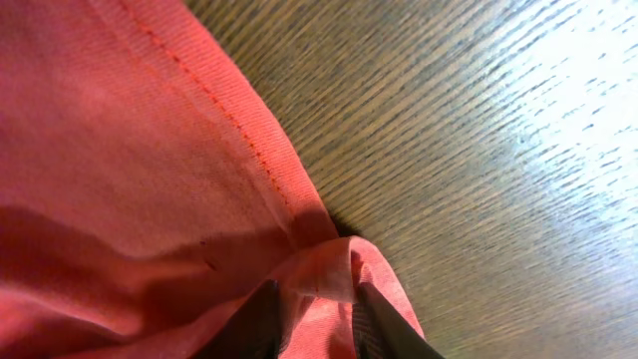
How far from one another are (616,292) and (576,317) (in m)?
0.016

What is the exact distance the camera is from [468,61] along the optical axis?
0.073 m

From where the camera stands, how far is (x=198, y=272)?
108 millimetres

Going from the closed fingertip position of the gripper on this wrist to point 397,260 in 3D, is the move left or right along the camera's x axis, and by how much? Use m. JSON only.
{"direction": "right", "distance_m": 0.027}

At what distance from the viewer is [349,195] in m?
0.094

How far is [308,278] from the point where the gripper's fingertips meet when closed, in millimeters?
8

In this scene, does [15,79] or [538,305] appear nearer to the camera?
[15,79]

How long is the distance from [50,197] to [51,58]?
0.044m

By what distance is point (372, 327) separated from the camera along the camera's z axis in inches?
2.71

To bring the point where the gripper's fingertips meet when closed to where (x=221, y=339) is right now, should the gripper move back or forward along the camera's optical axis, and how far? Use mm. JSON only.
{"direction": "back", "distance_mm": 35}

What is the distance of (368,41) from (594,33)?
0.160 feet

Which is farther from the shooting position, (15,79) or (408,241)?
(408,241)

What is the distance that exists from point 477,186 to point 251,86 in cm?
6.7

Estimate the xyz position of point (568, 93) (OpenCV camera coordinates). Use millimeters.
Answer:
(60, -20, 76)

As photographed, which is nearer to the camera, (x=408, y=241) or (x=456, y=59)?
(x=456, y=59)

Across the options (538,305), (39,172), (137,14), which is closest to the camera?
(137,14)

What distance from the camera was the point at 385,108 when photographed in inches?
3.15

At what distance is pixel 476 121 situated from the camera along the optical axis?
8.1 centimetres

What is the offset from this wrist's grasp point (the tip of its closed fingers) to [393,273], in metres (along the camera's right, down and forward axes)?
(0.026, -0.002, 0.015)

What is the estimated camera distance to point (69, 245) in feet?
0.344

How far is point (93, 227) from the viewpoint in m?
0.100

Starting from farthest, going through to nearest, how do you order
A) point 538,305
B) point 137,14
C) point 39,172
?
point 538,305 > point 39,172 > point 137,14

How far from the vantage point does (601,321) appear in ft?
0.396

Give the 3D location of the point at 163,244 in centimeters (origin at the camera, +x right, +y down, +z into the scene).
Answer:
(-4.8, 2.1, 10.2)

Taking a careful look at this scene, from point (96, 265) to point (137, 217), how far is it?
30 mm

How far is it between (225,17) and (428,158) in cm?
6.0

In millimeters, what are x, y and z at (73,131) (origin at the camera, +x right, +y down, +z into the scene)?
(-62, -12, 82)
